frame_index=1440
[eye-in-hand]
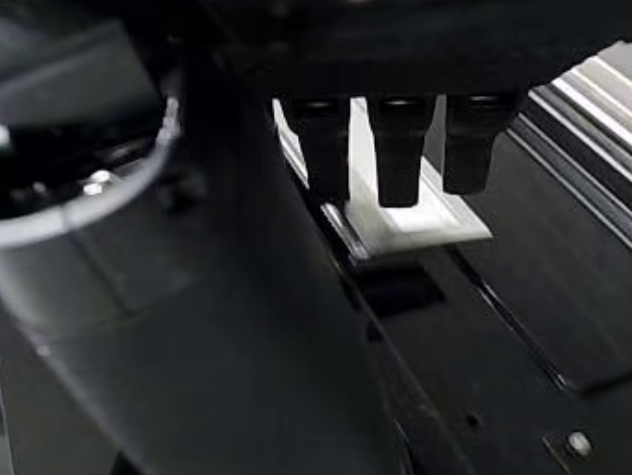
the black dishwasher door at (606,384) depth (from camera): 7.6 inches.
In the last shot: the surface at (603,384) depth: 7.6 inches.
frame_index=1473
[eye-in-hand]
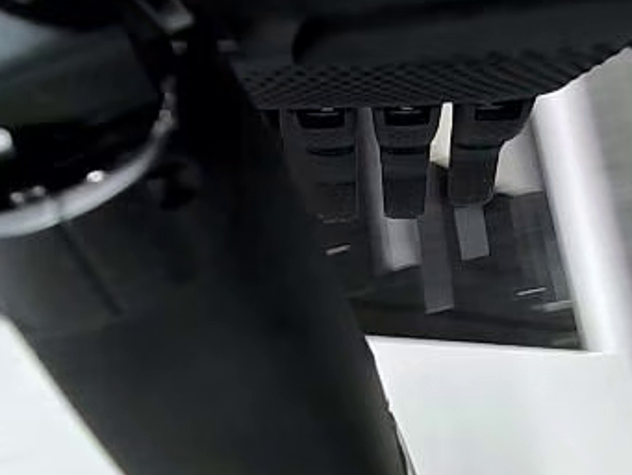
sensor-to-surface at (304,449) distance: 2.4 inches.
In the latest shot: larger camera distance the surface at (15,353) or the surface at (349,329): The surface at (15,353).
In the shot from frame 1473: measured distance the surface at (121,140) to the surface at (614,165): 28.5 inches.
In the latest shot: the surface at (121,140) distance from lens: 2.0 inches.
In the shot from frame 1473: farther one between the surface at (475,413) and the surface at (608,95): The surface at (608,95).
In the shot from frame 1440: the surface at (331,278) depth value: 2.7 inches.
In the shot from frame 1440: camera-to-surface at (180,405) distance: 2.2 inches.
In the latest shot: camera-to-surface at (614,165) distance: 26.0 inches.
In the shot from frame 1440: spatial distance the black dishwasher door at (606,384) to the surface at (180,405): 7.3 inches.
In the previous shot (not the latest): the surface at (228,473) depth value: 2.5 inches.
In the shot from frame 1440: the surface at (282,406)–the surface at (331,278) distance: 0.6 inches.
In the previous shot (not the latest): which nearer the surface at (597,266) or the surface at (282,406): The surface at (282,406).
